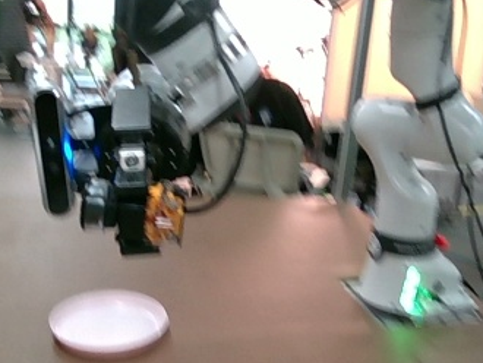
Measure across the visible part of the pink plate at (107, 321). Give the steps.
Real size ≈ 19.3 cm
Opposite edges: (49, 324), (170, 324)
Apparent size = 170 - 49 = 121 px
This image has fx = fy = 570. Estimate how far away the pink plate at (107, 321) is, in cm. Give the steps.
Distance from the camera = focal length * real size / apparent size = 570 * 19.3 / 121 = 90.9 cm
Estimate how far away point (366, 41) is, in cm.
169.6
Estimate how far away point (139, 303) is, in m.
0.994
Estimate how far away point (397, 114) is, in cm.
101.7
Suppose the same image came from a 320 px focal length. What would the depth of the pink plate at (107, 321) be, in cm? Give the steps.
Distance from the camera = focal length * real size / apparent size = 320 * 19.3 / 121 = 51.0 cm
